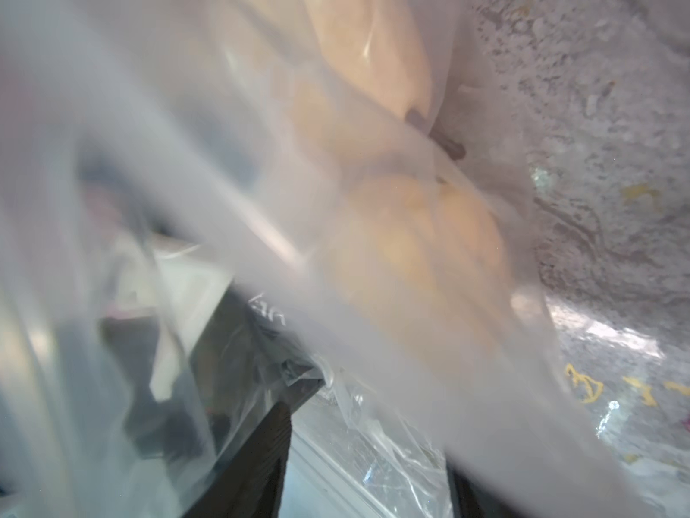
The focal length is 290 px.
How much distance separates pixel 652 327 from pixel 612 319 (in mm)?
11

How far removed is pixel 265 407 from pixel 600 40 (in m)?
0.168

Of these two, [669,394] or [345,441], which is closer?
[669,394]

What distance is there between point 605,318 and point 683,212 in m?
0.041

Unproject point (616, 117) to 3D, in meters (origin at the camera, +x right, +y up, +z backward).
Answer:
(0.086, 0.042, -0.086)

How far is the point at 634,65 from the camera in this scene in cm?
8.0

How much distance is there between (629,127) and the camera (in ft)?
0.277

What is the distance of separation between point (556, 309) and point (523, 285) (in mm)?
15

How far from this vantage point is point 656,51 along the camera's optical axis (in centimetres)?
7.6

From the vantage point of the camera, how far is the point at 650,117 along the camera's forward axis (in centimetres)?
8.1

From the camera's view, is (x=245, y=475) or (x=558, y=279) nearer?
(x=245, y=475)

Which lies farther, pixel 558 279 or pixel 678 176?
pixel 558 279

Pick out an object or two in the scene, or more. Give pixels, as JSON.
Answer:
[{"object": "pear", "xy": [420, 251]}]

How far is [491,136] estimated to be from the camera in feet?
0.363

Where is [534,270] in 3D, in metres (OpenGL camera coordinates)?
(0.079, -0.004, -0.115)

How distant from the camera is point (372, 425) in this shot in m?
0.223

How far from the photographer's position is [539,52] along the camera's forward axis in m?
0.093

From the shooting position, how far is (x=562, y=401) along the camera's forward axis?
0.399 ft
